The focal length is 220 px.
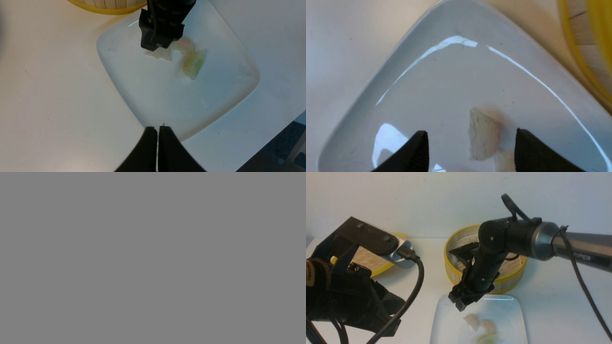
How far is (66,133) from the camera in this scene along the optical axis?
0.341 metres

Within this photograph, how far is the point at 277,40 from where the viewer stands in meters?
0.423

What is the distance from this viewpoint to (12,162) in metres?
0.324

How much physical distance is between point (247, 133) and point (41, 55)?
1.229ft

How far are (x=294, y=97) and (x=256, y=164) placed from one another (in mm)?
143

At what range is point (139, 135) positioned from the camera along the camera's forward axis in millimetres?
354

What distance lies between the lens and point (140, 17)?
0.823ft

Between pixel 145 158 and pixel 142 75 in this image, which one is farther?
pixel 142 75

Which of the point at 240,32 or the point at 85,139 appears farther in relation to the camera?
the point at 240,32

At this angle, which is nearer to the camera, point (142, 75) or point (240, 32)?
point (142, 75)

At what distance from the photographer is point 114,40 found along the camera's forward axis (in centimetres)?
37.4

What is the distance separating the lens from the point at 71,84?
0.358m

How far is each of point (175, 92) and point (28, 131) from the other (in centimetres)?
24.2

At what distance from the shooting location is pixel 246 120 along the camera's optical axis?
1.252ft

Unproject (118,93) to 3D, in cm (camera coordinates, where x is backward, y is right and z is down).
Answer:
(-36.1, -5.9, 0.9)

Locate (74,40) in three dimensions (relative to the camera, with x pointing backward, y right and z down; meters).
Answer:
(-0.374, -0.138, -0.083)

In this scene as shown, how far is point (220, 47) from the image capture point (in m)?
0.399

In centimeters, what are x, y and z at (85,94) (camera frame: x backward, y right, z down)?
(-35.7, -11.3, 1.0)

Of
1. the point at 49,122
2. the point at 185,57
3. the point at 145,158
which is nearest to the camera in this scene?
the point at 145,158

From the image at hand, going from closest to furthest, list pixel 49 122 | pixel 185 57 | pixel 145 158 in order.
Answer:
pixel 145 158 → pixel 49 122 → pixel 185 57

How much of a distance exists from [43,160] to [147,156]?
308mm

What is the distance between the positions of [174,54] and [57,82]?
205 millimetres

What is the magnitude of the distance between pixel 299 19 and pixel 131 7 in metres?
0.341
